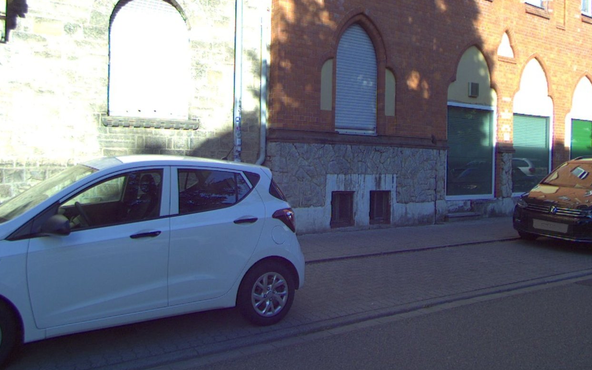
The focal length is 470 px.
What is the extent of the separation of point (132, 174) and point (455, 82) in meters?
9.38

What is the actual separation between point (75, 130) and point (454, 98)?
897 centimetres

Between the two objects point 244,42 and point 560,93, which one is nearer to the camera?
point 244,42

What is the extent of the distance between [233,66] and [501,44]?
844 cm

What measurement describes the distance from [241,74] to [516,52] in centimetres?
864

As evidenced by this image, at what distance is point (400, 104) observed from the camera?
1031cm

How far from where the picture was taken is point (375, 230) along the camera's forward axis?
30.0ft

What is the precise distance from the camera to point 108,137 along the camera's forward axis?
23.0ft

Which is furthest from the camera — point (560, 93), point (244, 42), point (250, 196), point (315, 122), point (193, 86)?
point (560, 93)

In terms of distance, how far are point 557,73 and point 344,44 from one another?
8296 millimetres

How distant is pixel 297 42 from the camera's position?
862cm

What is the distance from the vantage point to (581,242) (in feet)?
30.4

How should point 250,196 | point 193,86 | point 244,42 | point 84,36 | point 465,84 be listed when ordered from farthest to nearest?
point 465,84 → point 244,42 → point 193,86 → point 84,36 → point 250,196

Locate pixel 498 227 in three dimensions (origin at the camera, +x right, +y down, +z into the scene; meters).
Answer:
(4.19, 0.83, 10.26)

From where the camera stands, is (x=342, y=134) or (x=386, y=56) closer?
(x=342, y=134)

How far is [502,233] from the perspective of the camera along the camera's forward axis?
31.9ft

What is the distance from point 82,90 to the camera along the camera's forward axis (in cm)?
671

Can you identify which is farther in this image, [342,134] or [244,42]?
[342,134]

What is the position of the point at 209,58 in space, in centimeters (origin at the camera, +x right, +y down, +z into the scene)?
(-150, -210, 789)

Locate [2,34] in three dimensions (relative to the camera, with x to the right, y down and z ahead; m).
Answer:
(-4.07, -2.00, 6.04)

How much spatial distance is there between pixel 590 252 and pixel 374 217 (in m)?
3.68

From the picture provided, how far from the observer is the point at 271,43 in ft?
27.8

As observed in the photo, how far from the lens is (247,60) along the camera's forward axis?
8.33 meters
